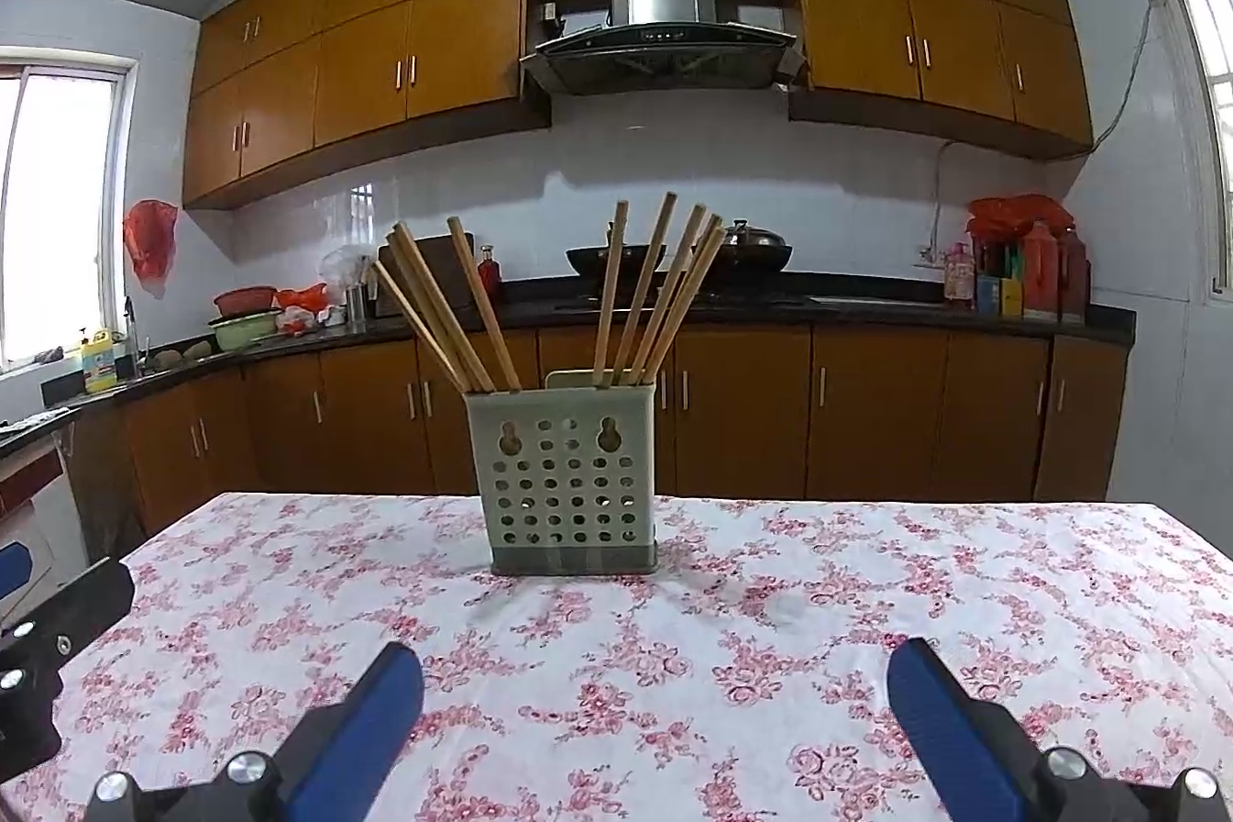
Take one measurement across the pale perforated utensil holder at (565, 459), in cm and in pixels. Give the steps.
Physical size ≈ 12.3 cm
Edge pixels: (478, 474), (653, 471)
Size in pixels = √((653 - 478)² + (474 - 471)²) = 175 px
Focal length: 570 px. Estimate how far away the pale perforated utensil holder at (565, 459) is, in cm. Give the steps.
Depth = focal length × physical size / size in pixels = 570 × 12.3 / 175 = 40.1 cm
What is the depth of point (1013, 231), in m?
1.52
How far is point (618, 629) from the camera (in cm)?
34.5
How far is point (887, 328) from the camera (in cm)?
139.6
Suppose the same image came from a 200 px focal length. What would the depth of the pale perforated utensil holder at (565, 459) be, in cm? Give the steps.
Depth = focal length × physical size / size in pixels = 200 × 12.3 / 175 = 14.1 cm
